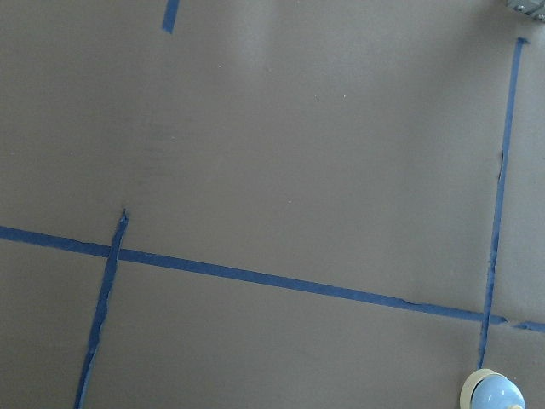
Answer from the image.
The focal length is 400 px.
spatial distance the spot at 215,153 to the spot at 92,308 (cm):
17
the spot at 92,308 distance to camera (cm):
33
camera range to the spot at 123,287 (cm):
34
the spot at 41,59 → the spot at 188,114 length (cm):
13
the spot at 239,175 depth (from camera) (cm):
37
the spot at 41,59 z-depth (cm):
33
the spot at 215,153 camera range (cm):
37
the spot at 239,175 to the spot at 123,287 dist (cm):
14
